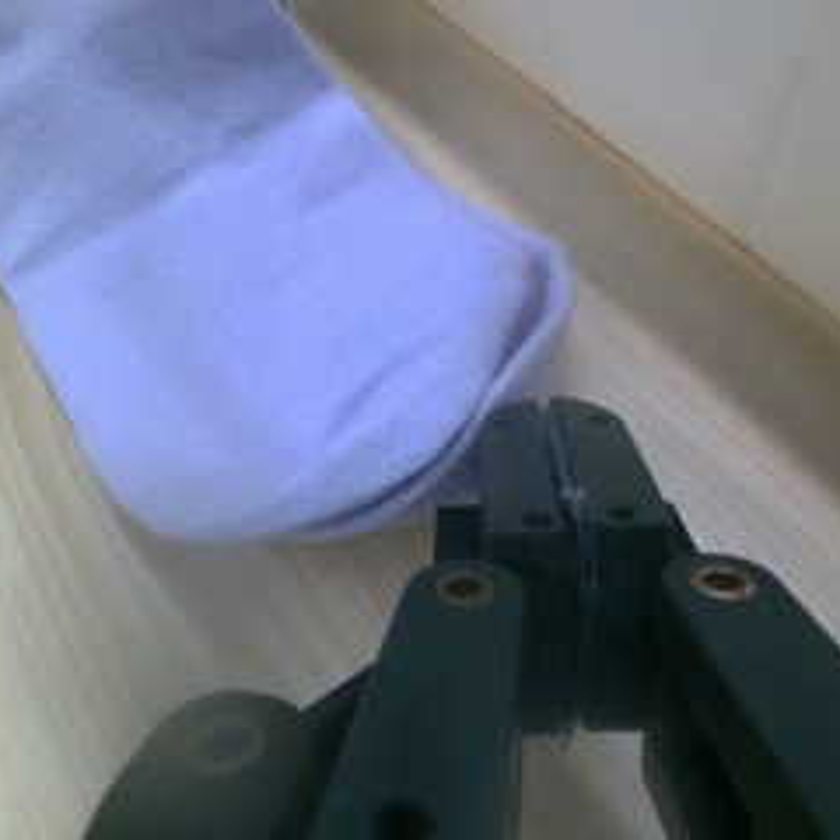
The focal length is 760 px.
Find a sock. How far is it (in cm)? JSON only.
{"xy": [285, 316], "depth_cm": 13.2}
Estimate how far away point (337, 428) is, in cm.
11.4
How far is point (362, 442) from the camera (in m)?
0.11
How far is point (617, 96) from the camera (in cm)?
14.9
